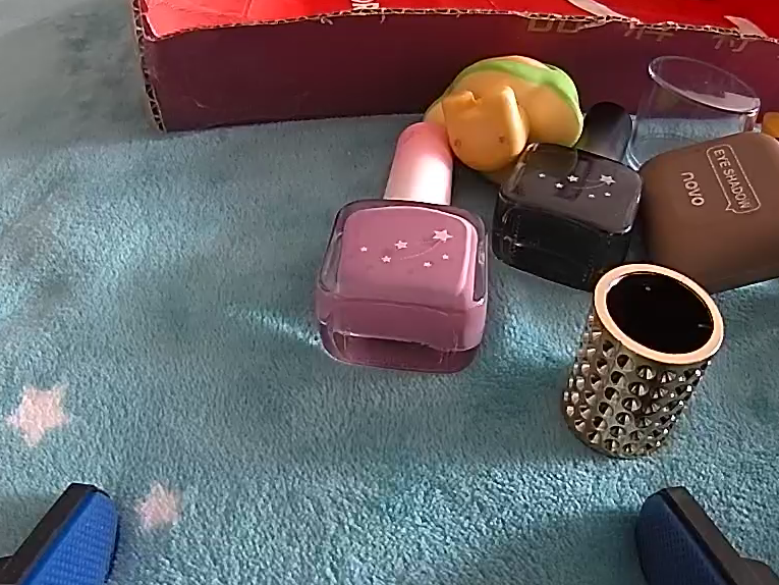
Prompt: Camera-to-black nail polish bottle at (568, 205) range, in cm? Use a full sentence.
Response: Seen from the camera, the black nail polish bottle at (568, 205) lies at a depth of 14.3 centimeters.

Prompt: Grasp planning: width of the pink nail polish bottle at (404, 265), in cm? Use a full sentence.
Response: The true width of the pink nail polish bottle at (404, 265) is 3.3 centimeters.

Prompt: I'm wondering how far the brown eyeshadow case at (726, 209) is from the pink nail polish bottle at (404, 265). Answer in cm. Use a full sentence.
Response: The distance of the pink nail polish bottle at (404, 265) from the brown eyeshadow case at (726, 209) is about 8.3 centimeters.

